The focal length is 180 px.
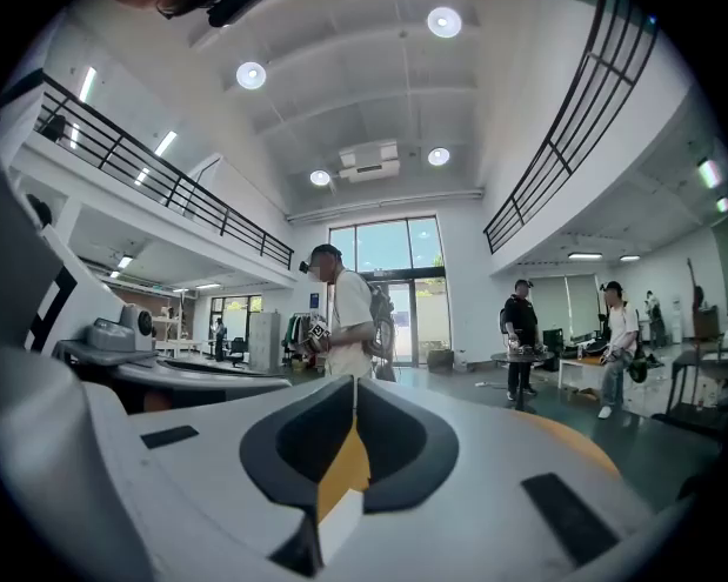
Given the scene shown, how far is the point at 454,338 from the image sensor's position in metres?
4.058

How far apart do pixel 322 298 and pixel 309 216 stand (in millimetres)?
2640

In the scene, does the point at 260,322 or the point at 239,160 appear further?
the point at 260,322

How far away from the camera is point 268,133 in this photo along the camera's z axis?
3257 mm

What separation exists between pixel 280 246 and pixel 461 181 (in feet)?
19.073

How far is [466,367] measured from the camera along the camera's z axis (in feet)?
12.039

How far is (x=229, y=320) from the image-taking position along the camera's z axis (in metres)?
5.832

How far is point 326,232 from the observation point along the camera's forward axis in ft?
17.841

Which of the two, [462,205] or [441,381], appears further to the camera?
[462,205]

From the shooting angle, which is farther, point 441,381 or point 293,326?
point 293,326

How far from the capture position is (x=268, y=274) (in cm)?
415.7

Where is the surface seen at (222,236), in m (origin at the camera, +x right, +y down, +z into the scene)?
(-2.724, -1.057, 2.783)

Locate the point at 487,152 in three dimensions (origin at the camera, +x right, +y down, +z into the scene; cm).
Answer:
(299.7, -329.7, 313.2)

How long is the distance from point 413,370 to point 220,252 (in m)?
4.975

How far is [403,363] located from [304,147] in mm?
6367

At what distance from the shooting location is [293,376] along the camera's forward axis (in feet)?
11.534

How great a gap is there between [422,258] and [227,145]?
19.503ft

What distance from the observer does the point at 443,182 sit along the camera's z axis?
4.580 meters

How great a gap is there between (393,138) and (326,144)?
68.95 inches

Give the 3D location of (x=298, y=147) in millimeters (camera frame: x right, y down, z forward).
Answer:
(-1722, -3870, 3803)

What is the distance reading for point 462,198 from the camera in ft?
14.561
